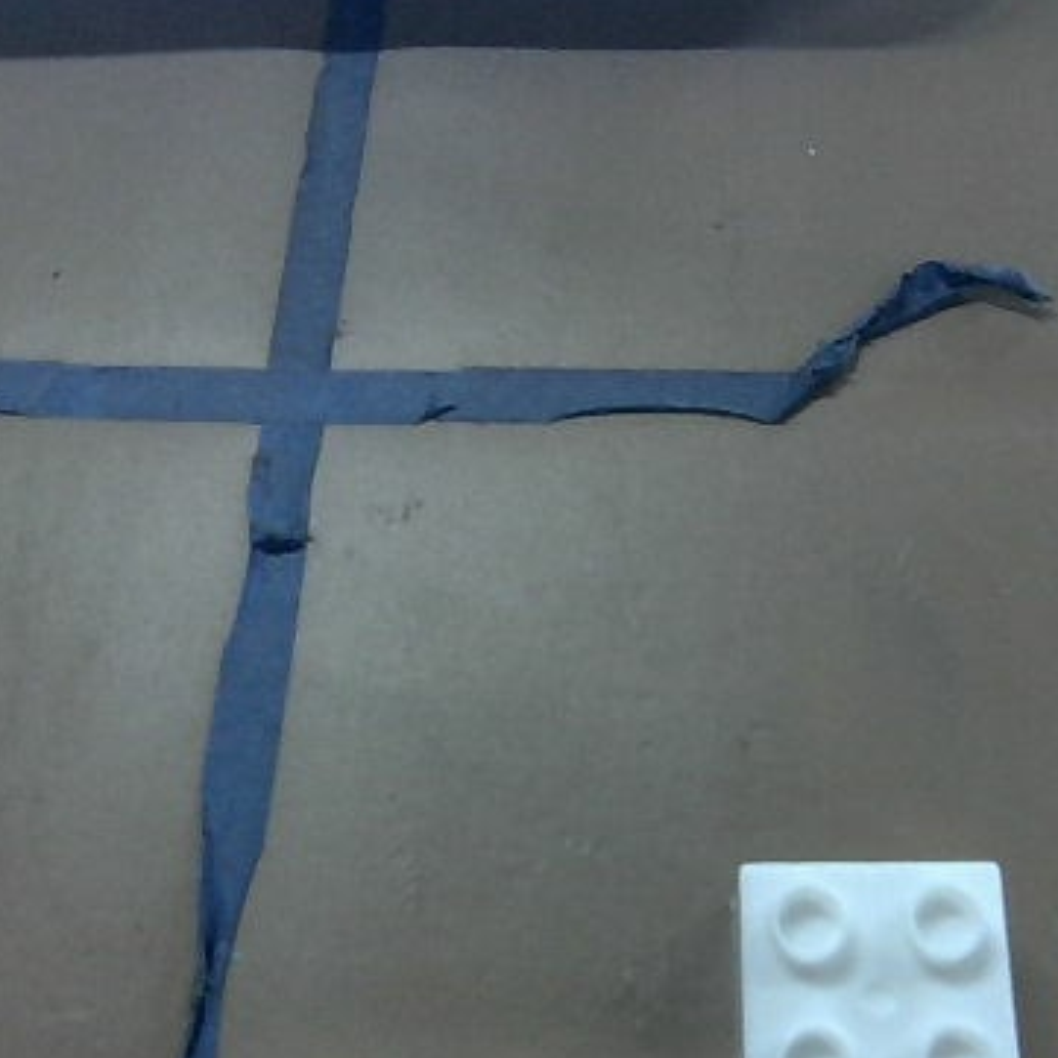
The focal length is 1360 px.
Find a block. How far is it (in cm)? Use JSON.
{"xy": [880, 1047], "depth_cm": 15.5}
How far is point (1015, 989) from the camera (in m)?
0.178
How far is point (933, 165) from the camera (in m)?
0.234
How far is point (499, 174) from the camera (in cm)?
23.3
